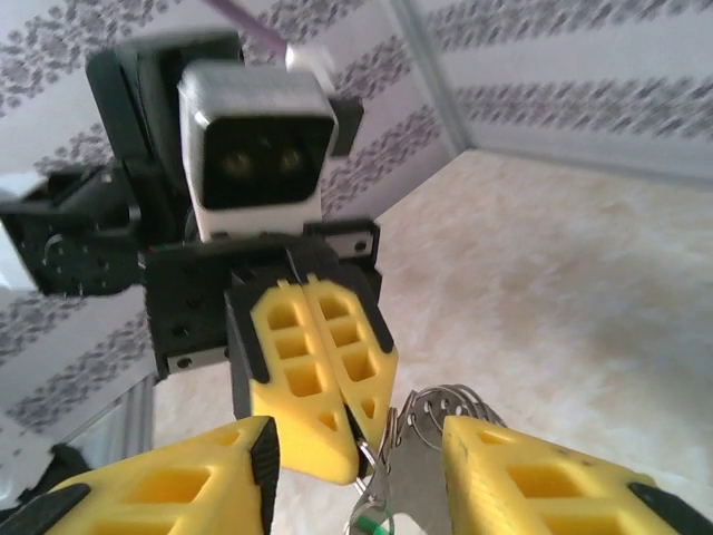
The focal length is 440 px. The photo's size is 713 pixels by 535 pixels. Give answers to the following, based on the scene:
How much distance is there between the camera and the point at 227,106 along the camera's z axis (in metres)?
0.12

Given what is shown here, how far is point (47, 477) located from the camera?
1.480 ft

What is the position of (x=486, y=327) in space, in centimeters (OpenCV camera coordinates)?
(14.0, 5.9, 47.3)

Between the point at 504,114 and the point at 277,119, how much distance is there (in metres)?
0.68

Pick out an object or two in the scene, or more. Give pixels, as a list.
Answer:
- hanging rings (451, 407)
- green key (365, 523)

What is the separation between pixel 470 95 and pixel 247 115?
2.390 feet

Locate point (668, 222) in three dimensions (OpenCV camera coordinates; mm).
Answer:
(325, -52, 451)

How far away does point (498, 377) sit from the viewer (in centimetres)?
41.8

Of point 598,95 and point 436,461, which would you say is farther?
point 598,95

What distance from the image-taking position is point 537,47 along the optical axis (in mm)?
575

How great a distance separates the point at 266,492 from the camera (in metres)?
0.09

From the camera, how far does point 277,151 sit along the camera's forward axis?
0.14 meters

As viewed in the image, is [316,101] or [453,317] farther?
[453,317]

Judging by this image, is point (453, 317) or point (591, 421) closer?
point (591, 421)

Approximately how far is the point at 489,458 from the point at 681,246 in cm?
45.9

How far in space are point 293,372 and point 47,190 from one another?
0.21 m

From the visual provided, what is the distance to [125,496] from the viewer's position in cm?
6.2

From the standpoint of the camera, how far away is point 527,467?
0.230 feet
